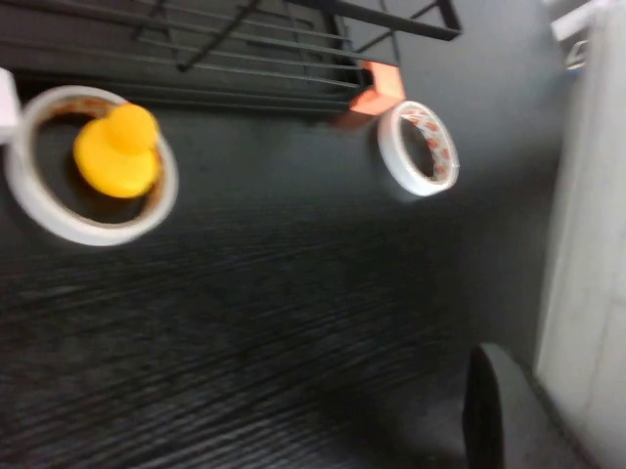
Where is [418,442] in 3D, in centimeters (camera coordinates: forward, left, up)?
(48.3, -8.8, -16.3)

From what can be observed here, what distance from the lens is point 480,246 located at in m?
0.652

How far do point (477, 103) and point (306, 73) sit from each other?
1.020 feet

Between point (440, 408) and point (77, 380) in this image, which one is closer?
point (77, 380)

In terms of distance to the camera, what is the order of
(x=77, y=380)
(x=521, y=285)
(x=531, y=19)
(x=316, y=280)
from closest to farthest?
1. (x=77, y=380)
2. (x=316, y=280)
3. (x=521, y=285)
4. (x=531, y=19)

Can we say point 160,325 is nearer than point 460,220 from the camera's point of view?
Yes

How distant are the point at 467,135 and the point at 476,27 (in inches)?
9.06

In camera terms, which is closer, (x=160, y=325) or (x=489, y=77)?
(x=160, y=325)

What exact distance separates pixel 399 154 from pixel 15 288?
37.2 cm

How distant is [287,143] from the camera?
1.682ft

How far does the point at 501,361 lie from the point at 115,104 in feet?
1.146

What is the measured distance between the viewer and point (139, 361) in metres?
0.363

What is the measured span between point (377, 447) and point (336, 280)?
134 mm

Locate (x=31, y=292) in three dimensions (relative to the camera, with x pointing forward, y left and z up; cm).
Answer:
(33.7, 15.7, -2.8)

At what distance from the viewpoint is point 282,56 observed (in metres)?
0.549

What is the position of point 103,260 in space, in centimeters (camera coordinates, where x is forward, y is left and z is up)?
(37.0, 12.8, -1.1)

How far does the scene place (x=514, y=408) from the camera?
86mm

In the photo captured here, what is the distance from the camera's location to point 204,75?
47.3 centimetres

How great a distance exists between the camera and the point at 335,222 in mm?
518

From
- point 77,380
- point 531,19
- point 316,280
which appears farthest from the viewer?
point 531,19

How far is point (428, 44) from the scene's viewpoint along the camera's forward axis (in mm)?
750

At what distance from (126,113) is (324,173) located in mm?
208

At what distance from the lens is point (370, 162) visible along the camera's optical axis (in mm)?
580
